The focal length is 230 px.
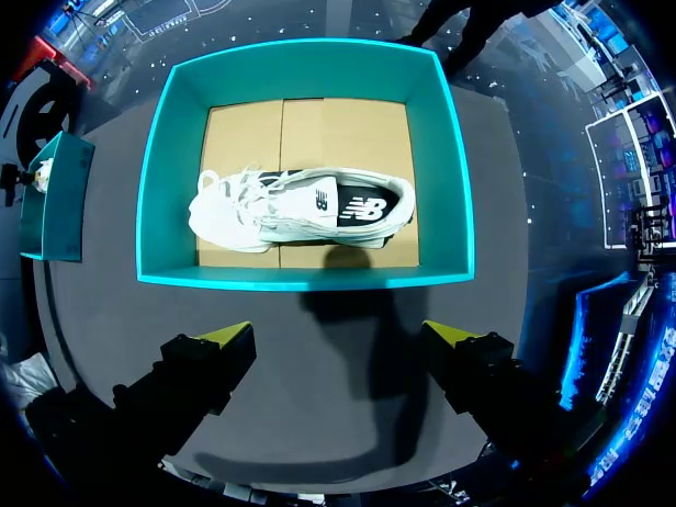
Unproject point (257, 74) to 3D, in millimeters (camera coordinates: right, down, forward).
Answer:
(-119, -261, 251)

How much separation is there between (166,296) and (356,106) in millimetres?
468

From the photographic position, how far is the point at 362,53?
22.0 centimetres

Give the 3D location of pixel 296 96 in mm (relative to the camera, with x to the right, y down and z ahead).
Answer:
(-69, -262, 320)

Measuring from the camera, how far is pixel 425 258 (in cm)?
32.5

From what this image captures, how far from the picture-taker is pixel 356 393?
0.349 m

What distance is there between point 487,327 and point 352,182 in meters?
0.366

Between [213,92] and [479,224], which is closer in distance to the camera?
[213,92]

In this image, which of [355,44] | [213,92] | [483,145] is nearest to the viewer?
[355,44]

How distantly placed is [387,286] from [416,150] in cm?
23.7

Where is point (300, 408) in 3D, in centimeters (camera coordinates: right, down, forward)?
(-6.7, 27.8, 34.4)

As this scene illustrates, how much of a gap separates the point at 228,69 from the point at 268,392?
51.9 centimetres

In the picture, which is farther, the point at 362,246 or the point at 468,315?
the point at 468,315

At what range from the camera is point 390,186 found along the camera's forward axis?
248 millimetres

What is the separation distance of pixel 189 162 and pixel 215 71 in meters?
0.149

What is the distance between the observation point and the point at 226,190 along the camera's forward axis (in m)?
0.264

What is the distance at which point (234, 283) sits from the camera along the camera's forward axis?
19.9cm

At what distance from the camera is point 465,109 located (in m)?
0.355

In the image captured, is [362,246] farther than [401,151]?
No

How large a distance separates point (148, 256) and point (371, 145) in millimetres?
352

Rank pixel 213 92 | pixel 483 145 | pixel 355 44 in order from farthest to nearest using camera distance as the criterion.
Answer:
1. pixel 483 145
2. pixel 213 92
3. pixel 355 44

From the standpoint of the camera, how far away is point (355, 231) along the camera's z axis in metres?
0.243

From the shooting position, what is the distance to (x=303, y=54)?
22.1cm
